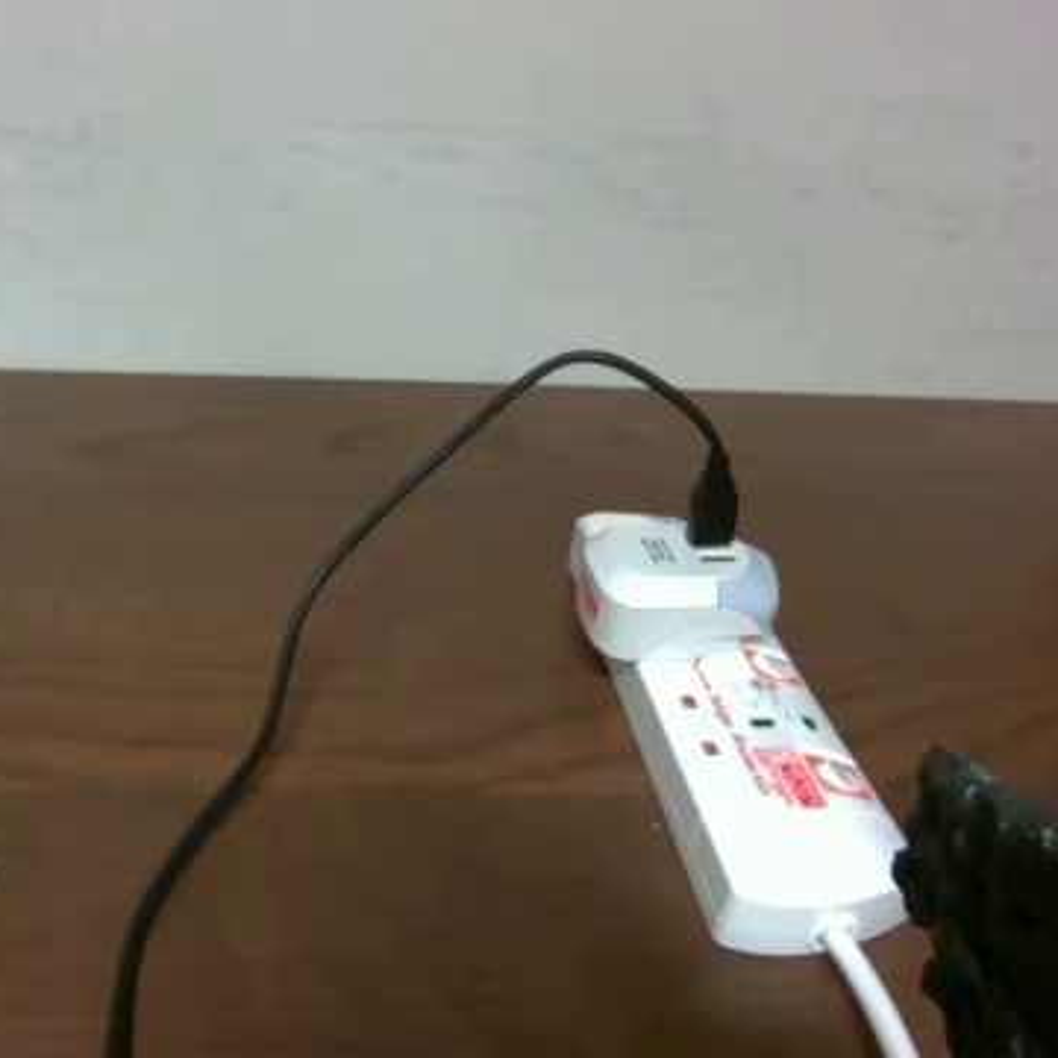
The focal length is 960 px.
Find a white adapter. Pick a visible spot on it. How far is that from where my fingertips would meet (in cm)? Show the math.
Where the fingertips would meet: pixel (395, 874), depth ~ 9.5 cm
White adapter: pixel (789, 836), depth ~ 27.8 cm
Forward = object depth - fingertip depth = 27.8 - 9.5 = 18.3 cm
Right of the fingertips ~ 11.5 cm
Down from the fingertips ~ 5.6 cm
Straight-line distance = sqrt(forward**2 + right**2 + down**2) = sqrt(18.3**2 + 11.5**2 + 5.6**2) = 22.3 cm
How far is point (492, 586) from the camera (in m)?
0.425
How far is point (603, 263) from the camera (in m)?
0.592
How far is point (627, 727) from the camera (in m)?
0.352
